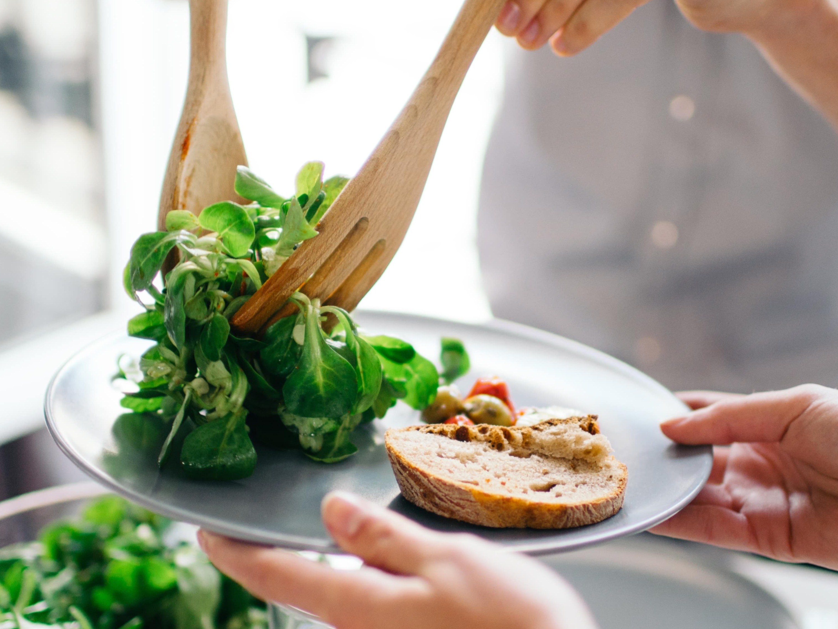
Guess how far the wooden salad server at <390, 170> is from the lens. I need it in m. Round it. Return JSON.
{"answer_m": 0.70}

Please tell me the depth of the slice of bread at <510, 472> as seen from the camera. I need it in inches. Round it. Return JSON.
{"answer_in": 27}

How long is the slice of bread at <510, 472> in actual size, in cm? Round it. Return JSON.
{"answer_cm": 11}

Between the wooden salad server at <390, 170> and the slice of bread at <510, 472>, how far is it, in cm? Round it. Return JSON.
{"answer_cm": 15}

